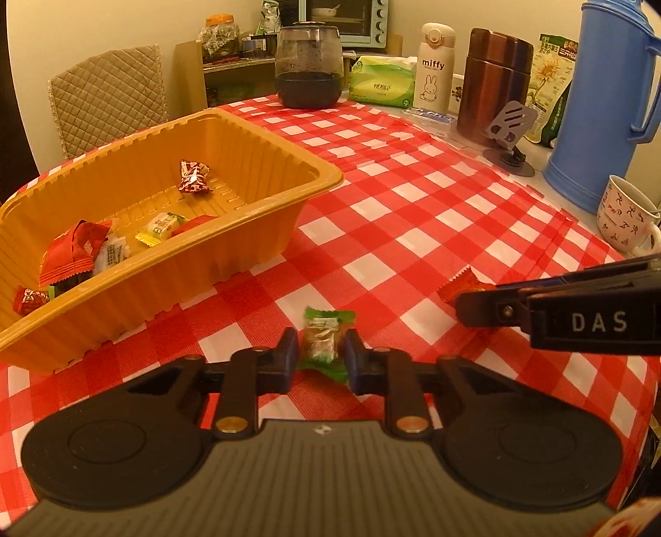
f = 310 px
Q1. Am I right that the surface at 528,98 is closer to the camera than the green candy at 324,337, or not?
A1. no

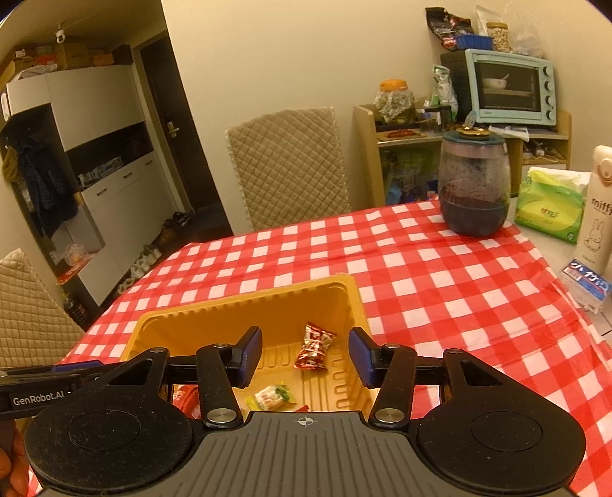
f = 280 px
Q2. Am I right that the toaster oven at 509,88 is closer to the camera than the yellow-green candy at 272,398, or not?
A2. no

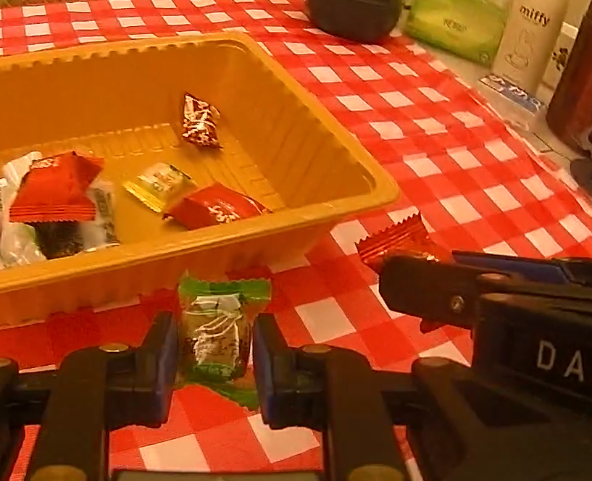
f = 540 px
Q3. Am I right that the worktop at 414,140 is closer to the camera than the yellow plastic tray at 290,96, or not?
A3. no

